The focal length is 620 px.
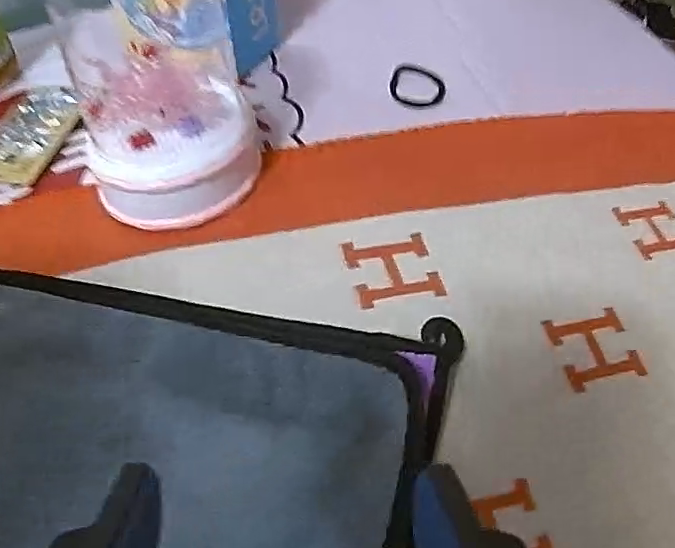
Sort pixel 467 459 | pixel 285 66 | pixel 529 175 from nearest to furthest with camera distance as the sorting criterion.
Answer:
pixel 467 459 < pixel 529 175 < pixel 285 66

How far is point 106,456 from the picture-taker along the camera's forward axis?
0.253 meters

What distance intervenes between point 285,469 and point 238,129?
7.70 inches

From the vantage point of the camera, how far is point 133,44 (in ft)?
0.920

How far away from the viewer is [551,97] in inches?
17.27

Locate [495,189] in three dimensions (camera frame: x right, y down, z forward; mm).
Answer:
(99, -53, 372)

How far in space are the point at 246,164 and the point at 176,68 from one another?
0.262 ft

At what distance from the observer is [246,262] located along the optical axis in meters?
0.335

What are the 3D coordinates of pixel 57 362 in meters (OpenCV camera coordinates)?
(-0.141, 0.043, 0.283)

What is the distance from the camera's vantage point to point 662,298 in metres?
0.318

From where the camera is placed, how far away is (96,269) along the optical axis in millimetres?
334

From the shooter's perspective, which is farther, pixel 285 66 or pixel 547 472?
pixel 285 66

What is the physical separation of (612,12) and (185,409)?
22.11 inches

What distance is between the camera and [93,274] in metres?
0.332

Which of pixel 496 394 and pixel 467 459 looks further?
pixel 496 394

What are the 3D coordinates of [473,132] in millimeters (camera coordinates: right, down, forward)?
(94, -98, 407)

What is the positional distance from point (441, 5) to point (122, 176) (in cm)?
36.5

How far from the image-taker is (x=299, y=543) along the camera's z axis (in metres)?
0.227

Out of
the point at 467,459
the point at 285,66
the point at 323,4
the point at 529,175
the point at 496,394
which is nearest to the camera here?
the point at 467,459

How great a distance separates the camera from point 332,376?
0.272m

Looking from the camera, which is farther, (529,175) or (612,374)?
(529,175)

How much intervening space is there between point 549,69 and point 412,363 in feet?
1.046

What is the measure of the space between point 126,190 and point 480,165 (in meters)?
0.219
